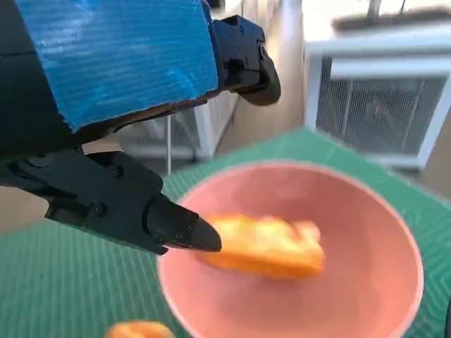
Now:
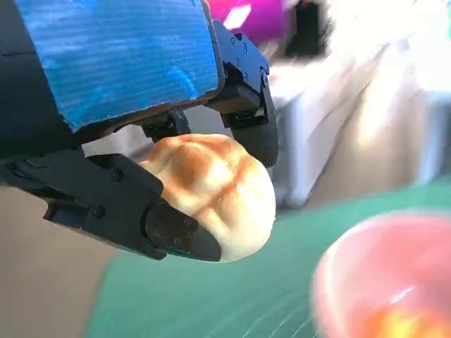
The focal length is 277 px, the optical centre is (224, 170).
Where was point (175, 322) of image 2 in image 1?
[57, 292]
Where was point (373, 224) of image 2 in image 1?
[232, 173]
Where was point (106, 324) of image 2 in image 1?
out of view
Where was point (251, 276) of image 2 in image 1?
hidden
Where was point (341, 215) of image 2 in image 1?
[225, 166]
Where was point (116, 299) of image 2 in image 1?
out of view
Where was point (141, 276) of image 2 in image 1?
[19, 254]
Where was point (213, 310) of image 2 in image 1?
[98, 273]
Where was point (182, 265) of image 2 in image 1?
[67, 235]
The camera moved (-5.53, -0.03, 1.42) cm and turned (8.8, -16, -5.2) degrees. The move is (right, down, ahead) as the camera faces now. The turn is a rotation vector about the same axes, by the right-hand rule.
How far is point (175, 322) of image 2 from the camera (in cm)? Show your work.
Match in image 1: (57, 292)
Lens distortion: small
Without the rotation = (57, 292) rotated by (-8.8, 16, 5.2) degrees = (130, 316)
Disparity in x = 130 − 175 = -45 px
Pixels from centre = 130 − 224 = -94 px
Depth = (focal length × move right − pixels from centre × move ahead) / disparity = (277 × (-5.53) − (-94) × 1.42) / (-45) = (-1531.81 − (-133.48)) / (-45) = -1398.33 / (-45) = 31.1 cm
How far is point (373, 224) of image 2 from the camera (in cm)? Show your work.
Match in image 1: (232, 173)
Lens distortion: small
Without the rotation = (232, 173) rotated by (-8.8, 16, 5.2) degrees = (311, 222)
Disparity in x = 311 − 373 = -62 px
Pixels from centre = 311 − 224 = 87 px
Depth = (focal length × move right − pixels from centre × move ahead) / disparity = (277 × (-5.53) − 87 × 1.42) / (-62) = (-1531.81 − 123.54) / (-62) = -1655.35 / (-62) = 26.7 cm
